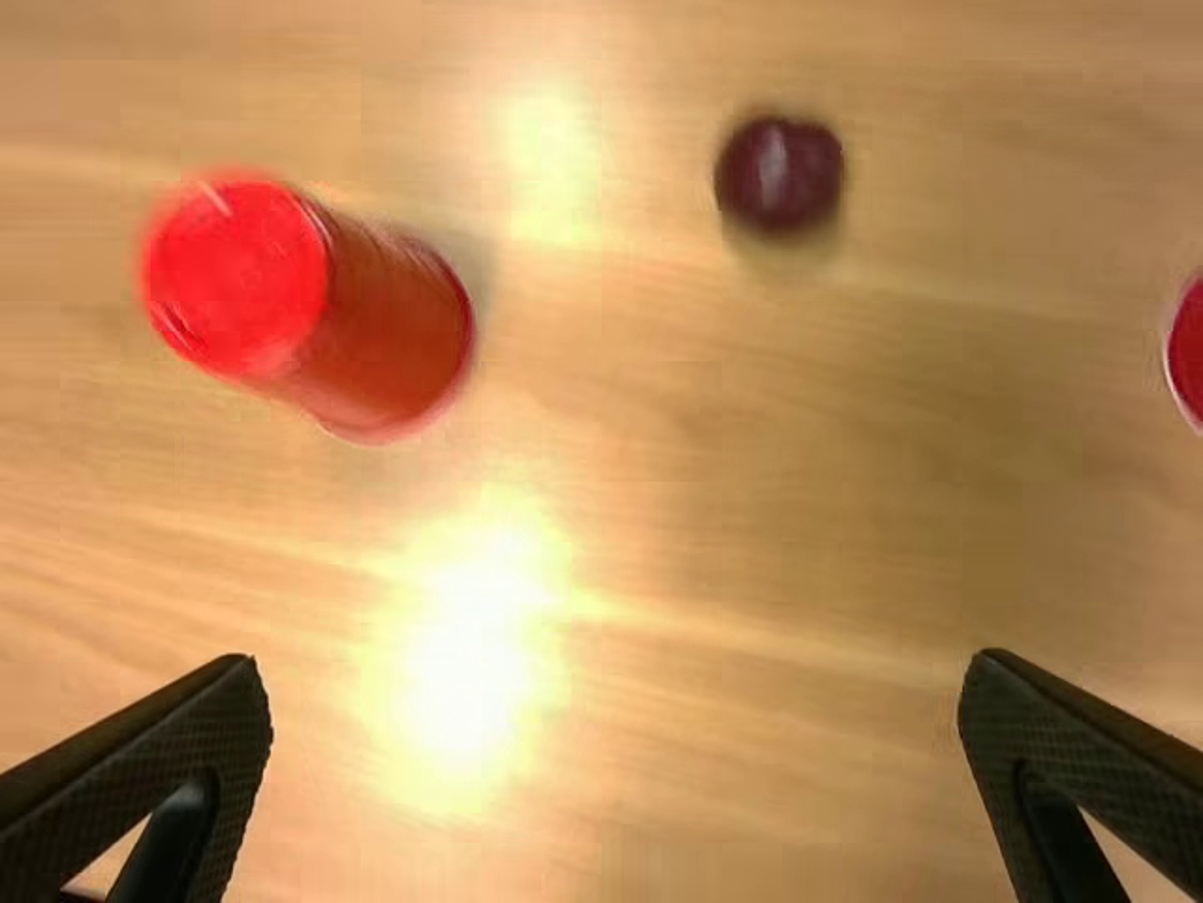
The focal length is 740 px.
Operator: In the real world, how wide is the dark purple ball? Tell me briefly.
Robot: To fit around the dark purple ball, the fingers should spread 0.050 m.
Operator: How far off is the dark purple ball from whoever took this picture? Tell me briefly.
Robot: From where the picture was taken, the dark purple ball is about 0.280 m away.
